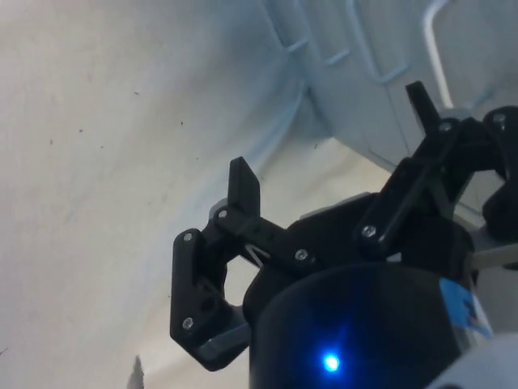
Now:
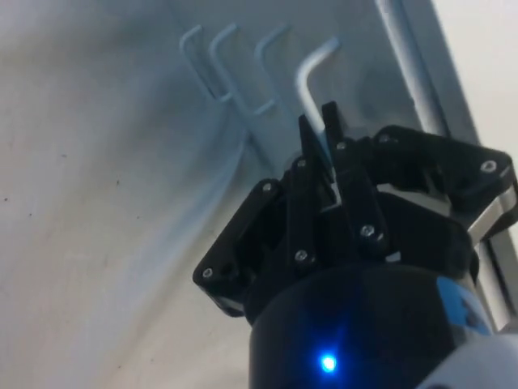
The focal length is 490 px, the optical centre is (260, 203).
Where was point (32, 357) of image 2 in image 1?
[91, 280]
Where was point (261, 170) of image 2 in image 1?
[314, 125]
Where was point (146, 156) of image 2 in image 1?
[209, 100]
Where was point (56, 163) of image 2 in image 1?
[127, 100]
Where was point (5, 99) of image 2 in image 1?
[86, 34]
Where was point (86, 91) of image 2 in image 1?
[160, 33]
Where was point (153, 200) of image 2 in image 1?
[211, 144]
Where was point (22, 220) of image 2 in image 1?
[92, 151]
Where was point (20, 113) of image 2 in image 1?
[99, 49]
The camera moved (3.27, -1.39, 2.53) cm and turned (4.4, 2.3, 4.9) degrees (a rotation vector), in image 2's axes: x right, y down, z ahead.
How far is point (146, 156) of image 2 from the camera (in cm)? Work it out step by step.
Same point in image 1: (209, 100)
Lens distortion: small
With the camera's turn undone = (209, 100) rotated by (-4.4, -2.3, -4.9) degrees = (183, 144)
Disparity in x = 183 - 146 = 37 px
Pixels from centre = 183 - 260 = -77 px
Depth = (focal length * move right - pixels from centre * move ahead) / disparity = (490 * 3.27 - (-77) * 2.53) / 37 = (1602.3 - (-194.81)) / 37 = 1797.11 / 37 = 48.6 cm
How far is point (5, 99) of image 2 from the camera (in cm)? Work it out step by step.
Same point in image 1: (86, 34)
Lens distortion: small
With the camera's turn undone = (86, 34) rotated by (-4.4, -2.3, -4.9) degrees = (55, 89)
Disparity in x = 55 - 5 = 50 px
Pixels from centre = 55 - 260 = -205 px
Depth = (focal length * move right - pixels from centre * move ahead) / disparity = (490 * 3.27 - (-205) * 2.53) / 50 = (1602.3 - (-518.65)) / 50 = 2120.95 / 50 = 42.4 cm
